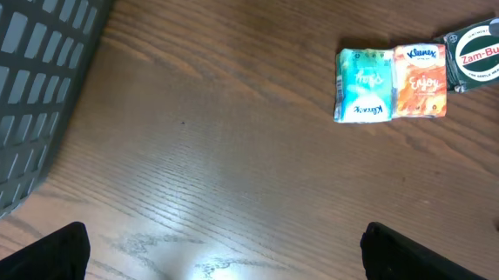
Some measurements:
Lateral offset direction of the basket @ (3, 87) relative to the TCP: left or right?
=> Left
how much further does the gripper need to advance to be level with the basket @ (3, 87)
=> About 113 millimeters
